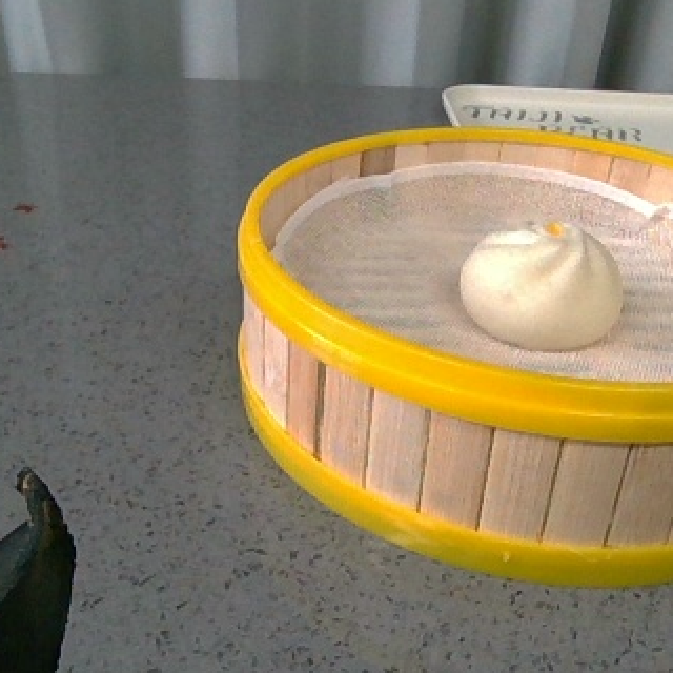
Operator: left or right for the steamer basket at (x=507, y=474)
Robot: right
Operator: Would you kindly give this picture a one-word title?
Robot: Dumpling
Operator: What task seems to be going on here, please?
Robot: Handling food with a gripper
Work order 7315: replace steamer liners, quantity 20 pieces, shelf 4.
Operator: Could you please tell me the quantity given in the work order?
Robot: The quantity is 20 pieces.
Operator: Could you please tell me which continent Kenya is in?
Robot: Africa
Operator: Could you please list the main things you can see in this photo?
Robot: Steamer basket, bun, liner, tray, gripper tip
